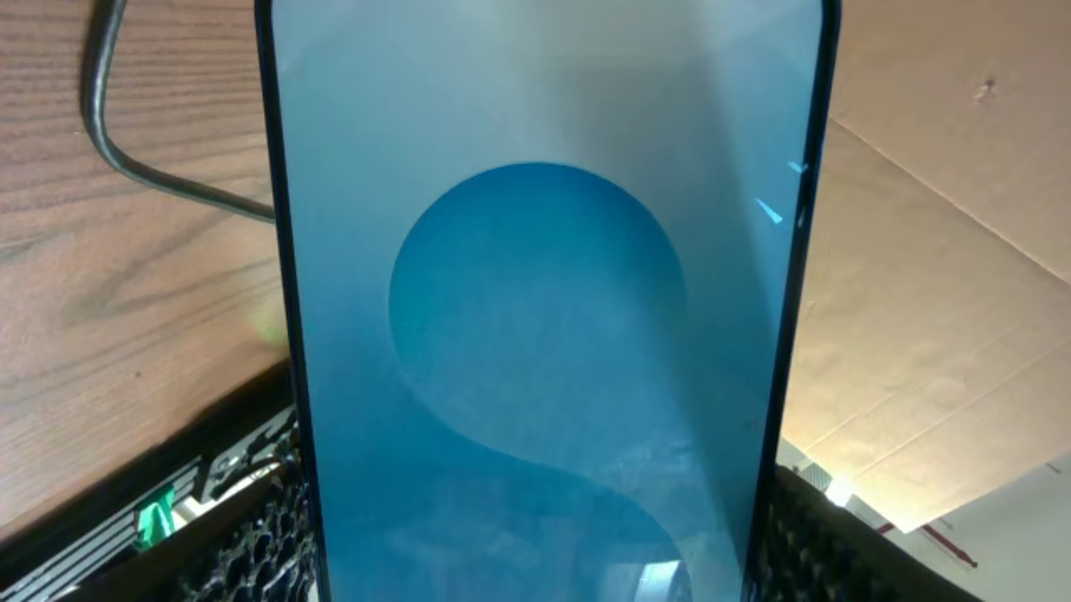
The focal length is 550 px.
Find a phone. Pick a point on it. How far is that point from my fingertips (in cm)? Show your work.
Where the fingertips would meet: pixel (534, 494), depth ≈ 9.5 cm
Phone: pixel (544, 153), depth ≈ 7.5 cm
Ahead = object depth − fingertip depth = 7.5 − 9.5 = -2.0 cm
Right of the fingertips ≈ 0.2 cm
Down from the fingertips ≈ -5.4 cm
Distance = √(ahead² + right² + down²) = √((-2.0)² + 0.2² + (-5.4)²) = 5.8 cm
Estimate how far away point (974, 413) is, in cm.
75.4
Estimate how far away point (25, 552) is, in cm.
28.4
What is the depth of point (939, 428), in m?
0.780
